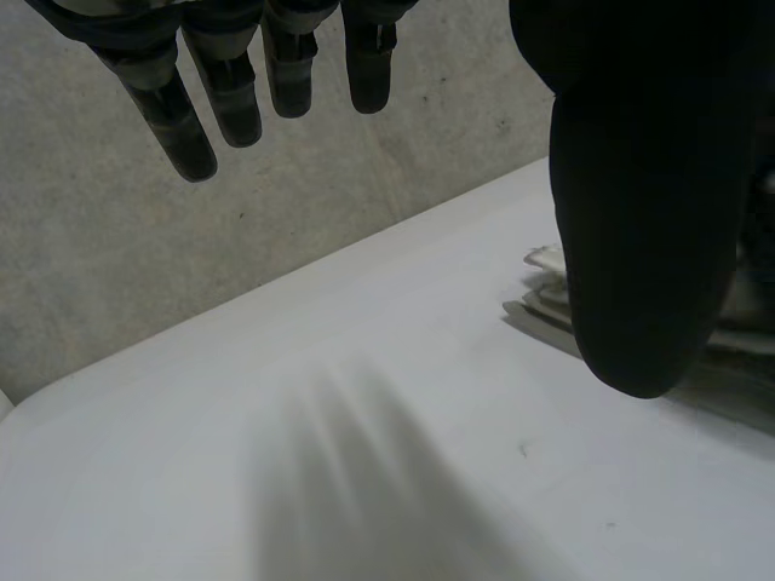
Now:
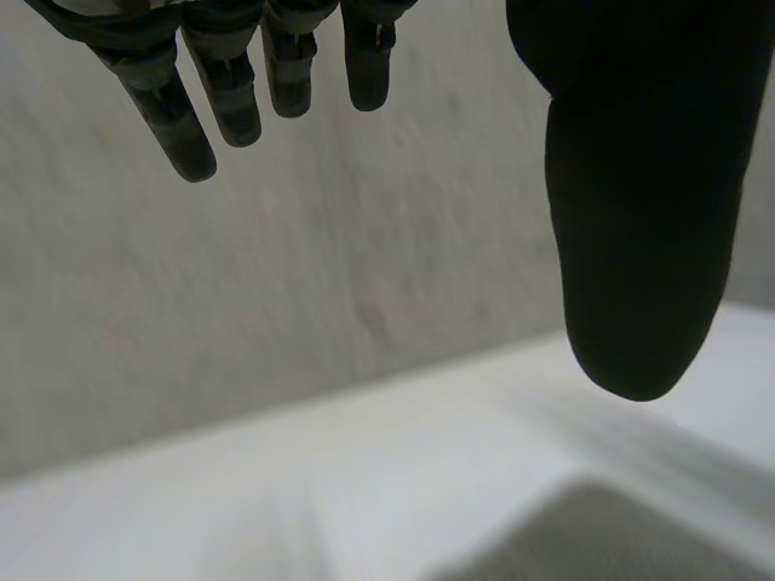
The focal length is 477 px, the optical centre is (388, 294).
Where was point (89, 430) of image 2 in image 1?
[151, 301]
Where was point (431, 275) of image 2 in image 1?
[447, 93]
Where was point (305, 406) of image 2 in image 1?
[350, 246]
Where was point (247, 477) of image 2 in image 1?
[315, 300]
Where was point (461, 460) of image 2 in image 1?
[518, 236]
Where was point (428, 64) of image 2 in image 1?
out of view
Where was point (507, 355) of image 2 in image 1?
[536, 165]
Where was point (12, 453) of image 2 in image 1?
[88, 332]
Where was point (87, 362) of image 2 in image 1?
[133, 234]
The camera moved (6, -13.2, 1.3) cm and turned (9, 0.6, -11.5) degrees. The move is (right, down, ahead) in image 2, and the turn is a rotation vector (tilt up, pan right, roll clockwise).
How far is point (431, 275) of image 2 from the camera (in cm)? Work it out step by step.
Same point in image 1: (447, 93)
Lens distortion: small
With the camera's turn undone = (447, 93) rotated by (-9, -0.6, 11.5) degrees = (469, 190)
Shift in y = 190 − 275 = -85 px
Pixels from centre = 190 − 294 = -104 px
Depth = (focal length × move down − pixels from centre × move ahead) / shift = (477 × (-13.2) − (-104) × 1.3) / (-85) = (-6296.4 − (-135.2)) / (-85) = -6161.2 / (-85) = 72.5 cm
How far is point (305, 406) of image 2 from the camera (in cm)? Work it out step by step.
Same point in image 1: (350, 246)
Lens distortion: small
With the camera's turn undone = (350, 246) rotated by (-9, -0.6, 11.5) degrees = (348, 314)
Shift in y = 314 − 406 = -92 px
Pixels from centre = 314 − 294 = 20 px
Depth = (focal length × move down − pixels from centre × move ahead) / shift = (477 × (-13.2) − 20 × 1.3) / (-92) = (-6296.4 − 26) / (-92) = -6322.4 / (-92) = 68.7 cm
